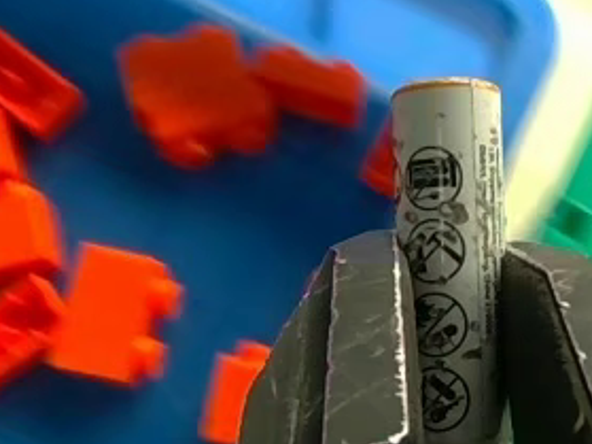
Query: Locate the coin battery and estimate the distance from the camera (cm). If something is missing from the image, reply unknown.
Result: unknown
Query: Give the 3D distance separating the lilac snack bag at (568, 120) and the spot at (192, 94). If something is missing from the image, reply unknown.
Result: unknown
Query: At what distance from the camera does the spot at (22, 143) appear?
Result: 24.1 centimetres
